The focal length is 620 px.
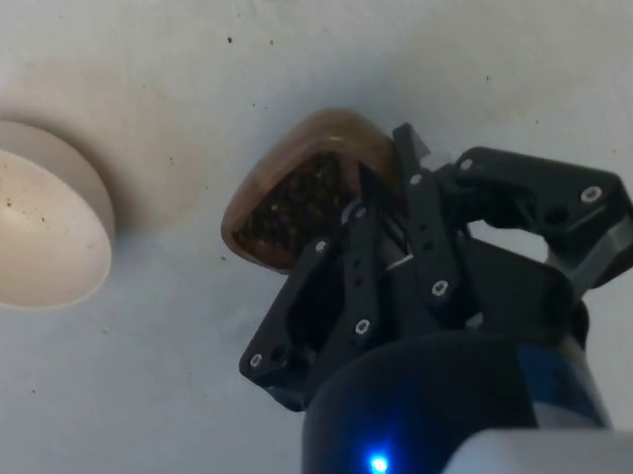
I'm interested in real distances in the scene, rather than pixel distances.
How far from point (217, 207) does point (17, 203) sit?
121 millimetres

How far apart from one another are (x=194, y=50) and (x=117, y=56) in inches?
1.59

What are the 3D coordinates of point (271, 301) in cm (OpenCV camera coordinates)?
(-3.2, 4.6, 43.8)

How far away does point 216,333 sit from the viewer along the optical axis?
46.5cm

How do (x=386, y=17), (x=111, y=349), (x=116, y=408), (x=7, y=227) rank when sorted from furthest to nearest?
1. (x=116, y=408)
2. (x=111, y=349)
3. (x=7, y=227)
4. (x=386, y=17)

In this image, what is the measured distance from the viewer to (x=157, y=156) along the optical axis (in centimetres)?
36.0

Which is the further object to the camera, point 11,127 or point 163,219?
point 163,219

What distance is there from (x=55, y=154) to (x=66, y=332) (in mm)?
201

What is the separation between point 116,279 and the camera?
16.96 inches

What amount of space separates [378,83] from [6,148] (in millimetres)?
183

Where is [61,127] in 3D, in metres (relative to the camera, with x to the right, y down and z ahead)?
(-0.141, -0.061, 0.350)

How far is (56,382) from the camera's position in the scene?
51.8cm

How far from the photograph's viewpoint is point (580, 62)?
30.9 cm

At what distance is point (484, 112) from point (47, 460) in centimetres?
52.9

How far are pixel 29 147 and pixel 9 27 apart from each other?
6.2cm

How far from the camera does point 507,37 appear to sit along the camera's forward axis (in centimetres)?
30.2

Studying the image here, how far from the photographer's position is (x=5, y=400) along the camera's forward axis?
0.540m

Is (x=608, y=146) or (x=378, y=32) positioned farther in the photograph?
(x=608, y=146)

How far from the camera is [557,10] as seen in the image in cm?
29.2

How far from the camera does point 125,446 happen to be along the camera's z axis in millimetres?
583

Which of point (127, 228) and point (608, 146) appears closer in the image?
point (608, 146)

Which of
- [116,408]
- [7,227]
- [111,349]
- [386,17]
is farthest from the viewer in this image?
[116,408]

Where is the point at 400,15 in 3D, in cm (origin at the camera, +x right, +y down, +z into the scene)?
(4.0, -10.4, 29.8)
